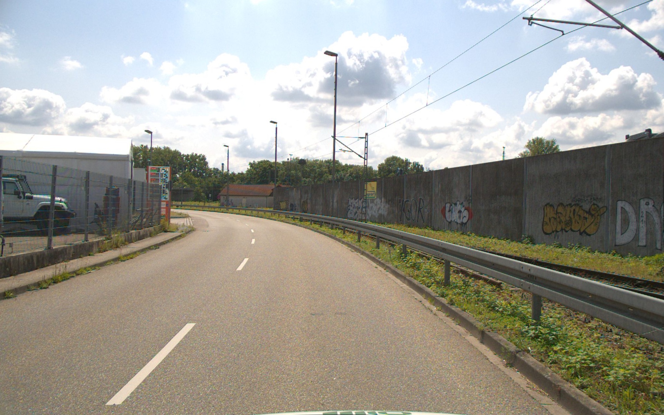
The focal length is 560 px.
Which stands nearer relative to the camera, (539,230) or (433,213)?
(539,230)

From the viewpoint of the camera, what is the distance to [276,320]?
708 cm

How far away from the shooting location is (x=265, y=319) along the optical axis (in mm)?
7172

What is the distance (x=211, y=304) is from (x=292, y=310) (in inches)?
50.1

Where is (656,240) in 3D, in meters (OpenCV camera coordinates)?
(10.91, 1.19, 19.10)

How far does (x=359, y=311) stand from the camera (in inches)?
309

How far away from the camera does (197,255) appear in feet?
53.2

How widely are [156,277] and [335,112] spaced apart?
23.5 metres

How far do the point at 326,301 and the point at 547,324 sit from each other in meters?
3.64

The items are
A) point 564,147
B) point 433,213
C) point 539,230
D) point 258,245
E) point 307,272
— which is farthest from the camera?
point 433,213

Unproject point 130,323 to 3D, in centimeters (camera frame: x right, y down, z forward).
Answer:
(-261, 143, 704)

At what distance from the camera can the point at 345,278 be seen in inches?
439

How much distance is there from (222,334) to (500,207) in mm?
25396

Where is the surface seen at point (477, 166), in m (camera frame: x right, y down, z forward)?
(8.12, -2.06, 32.52)

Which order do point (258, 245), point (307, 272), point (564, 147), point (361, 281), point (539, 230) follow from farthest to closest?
1. point (539, 230)
2. point (564, 147)
3. point (258, 245)
4. point (307, 272)
5. point (361, 281)

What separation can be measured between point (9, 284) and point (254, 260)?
5.98 metres

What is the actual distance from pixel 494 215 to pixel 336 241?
12.5 meters

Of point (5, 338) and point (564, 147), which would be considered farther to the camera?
point (564, 147)

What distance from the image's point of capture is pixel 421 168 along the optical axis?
41236mm

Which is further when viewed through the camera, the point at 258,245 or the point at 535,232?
the point at 535,232

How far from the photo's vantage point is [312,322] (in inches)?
279

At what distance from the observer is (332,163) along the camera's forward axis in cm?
3363

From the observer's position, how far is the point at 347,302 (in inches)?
338
